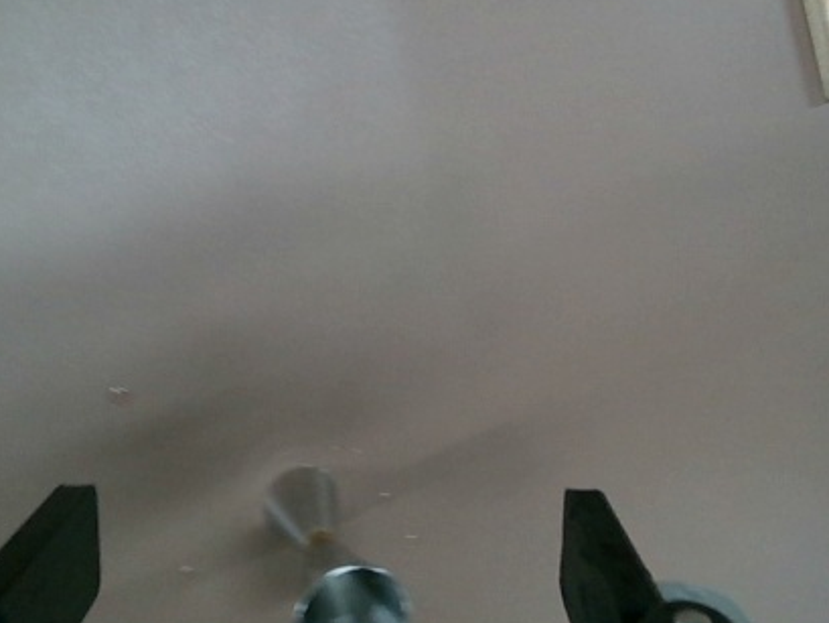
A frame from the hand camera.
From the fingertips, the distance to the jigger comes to 20 cm.
